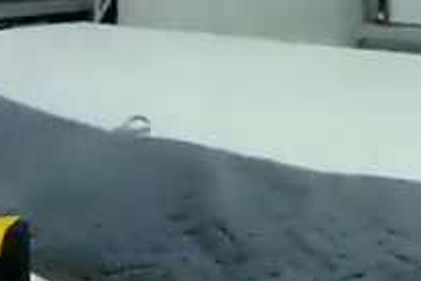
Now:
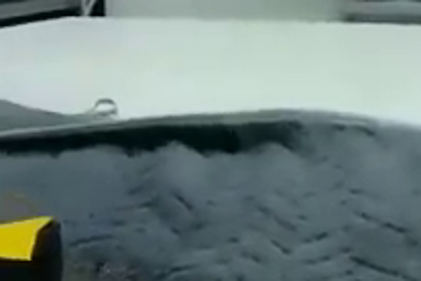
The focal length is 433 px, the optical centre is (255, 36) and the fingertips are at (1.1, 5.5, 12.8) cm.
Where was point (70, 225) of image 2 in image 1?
[114, 249]
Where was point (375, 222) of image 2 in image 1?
[411, 265]
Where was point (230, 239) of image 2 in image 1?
[272, 273]
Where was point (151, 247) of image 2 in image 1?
[196, 278]
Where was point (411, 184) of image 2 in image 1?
out of view
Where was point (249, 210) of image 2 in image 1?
[289, 245]
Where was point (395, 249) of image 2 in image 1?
out of view
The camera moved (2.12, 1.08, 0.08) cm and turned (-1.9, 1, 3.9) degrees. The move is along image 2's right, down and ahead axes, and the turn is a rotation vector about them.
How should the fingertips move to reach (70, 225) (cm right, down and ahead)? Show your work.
Match in image 1: (114, 249)
Lens distortion: too large to triangulate
Depth ≈ 18.4 cm
Right of the camera ≈ -9.1 cm
Down from the camera ≈ 9.3 cm
From the fingertips = (right, down, depth) - fingertips = (-9.1, 9.3, 18.4) - (1.1, 5.5, 12.8) = (-10.2, 3.8, 5.6) cm
Between the fingers? no
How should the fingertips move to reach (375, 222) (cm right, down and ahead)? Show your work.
Match in image 1: (411, 265)
Lens distortion: too large to triangulate
Depth ≈ 18.7 cm
Right of the camera ≈ 5.7 cm
Down from the camera ≈ 8.9 cm
From the fingertips = (right, down, depth) - fingertips = (5.7, 8.9, 18.7) - (1.1, 5.5, 12.8) = (4.6, 3.4, 5.9) cm
Between the fingers? no
